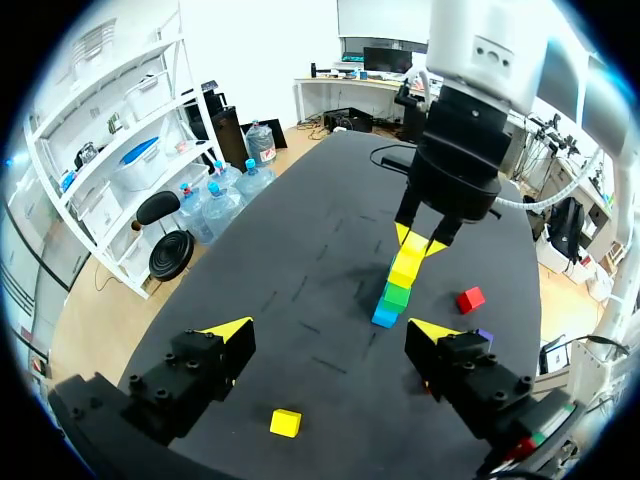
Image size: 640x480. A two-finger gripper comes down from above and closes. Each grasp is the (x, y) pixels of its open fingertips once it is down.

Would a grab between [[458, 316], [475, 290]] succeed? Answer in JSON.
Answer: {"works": true}

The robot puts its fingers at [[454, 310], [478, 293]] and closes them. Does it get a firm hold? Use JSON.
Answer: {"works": true}

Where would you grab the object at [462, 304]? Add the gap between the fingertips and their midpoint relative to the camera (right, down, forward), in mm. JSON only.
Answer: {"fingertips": [[452, 298], [481, 305]], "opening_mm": 59, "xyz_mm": [222, 94, 276]}

